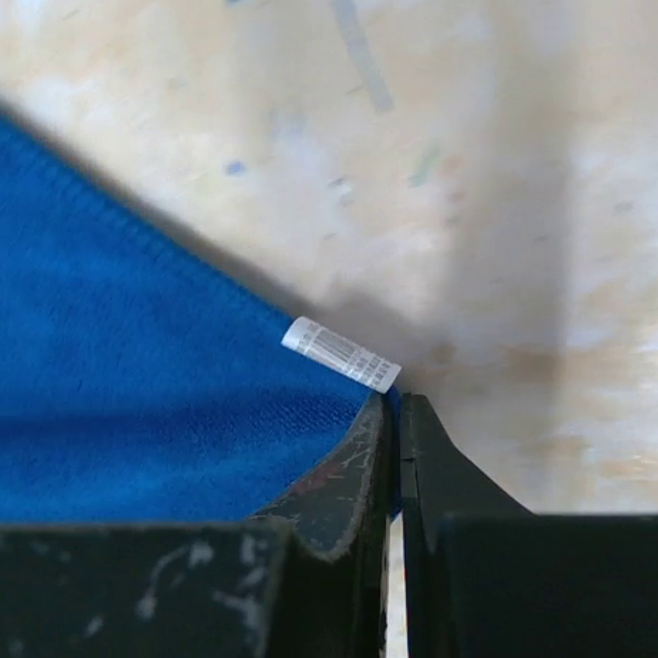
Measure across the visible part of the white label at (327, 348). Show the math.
True span: about 2.8 cm
Opposite edges: (289, 329), (393, 381)
Span in the image = sqrt((393 - 289)^2 + (381 - 329)^2) = 116 px
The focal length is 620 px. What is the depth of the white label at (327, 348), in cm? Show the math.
Depth = focal length * true span / span in the image = 620 * 2.8 / 116 = 15.0 cm
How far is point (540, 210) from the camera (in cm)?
13.0
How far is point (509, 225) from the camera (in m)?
0.132
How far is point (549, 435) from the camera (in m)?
0.147
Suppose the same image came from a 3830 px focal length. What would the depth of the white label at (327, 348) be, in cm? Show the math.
Depth = focal length * true span / span in the image = 3830 * 2.8 / 116 = 92.4 cm
